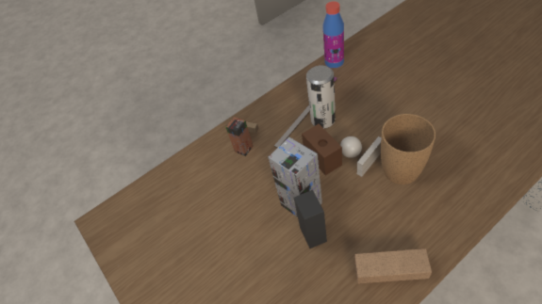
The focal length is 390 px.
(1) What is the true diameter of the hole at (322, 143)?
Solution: approx. 2 centimetres
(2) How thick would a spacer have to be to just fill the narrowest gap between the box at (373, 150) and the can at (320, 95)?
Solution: approx. 11 centimetres
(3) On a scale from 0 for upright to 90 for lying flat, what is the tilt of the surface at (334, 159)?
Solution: approx. 0 deg
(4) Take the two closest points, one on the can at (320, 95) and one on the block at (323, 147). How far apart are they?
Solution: approx. 3 centimetres
